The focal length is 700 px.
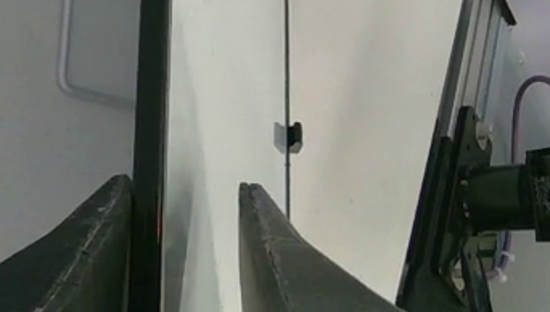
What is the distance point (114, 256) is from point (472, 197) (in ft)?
1.97

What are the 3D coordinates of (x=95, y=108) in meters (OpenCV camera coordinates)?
(-0.091, -0.024, 0.345)

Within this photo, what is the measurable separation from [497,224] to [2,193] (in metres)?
0.50

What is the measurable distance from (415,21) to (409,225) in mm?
199

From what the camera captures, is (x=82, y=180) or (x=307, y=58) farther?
(x=307, y=58)

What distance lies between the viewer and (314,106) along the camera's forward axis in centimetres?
51.2

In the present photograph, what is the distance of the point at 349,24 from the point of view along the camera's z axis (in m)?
0.57

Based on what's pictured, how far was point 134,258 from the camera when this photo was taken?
131 mm

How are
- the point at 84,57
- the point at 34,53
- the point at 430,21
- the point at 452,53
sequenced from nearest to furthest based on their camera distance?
the point at 34,53
the point at 84,57
the point at 430,21
the point at 452,53

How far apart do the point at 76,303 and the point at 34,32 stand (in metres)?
0.26

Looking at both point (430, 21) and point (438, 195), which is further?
point (430, 21)

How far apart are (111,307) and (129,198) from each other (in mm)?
25

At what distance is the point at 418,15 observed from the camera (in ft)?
2.23

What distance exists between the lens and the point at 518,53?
0.92 metres

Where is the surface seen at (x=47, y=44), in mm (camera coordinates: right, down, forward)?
(-110, -54, 325)

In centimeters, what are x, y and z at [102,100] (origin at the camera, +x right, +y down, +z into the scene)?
(-8.8, -2.8, 34.8)

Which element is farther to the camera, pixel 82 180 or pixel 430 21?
pixel 430 21

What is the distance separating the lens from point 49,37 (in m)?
0.33

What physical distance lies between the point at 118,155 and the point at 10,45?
0.259 feet

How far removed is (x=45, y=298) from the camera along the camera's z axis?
8.2 cm

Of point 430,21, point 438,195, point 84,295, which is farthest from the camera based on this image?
point 430,21

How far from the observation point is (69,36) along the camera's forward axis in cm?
33.5

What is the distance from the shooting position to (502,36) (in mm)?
871
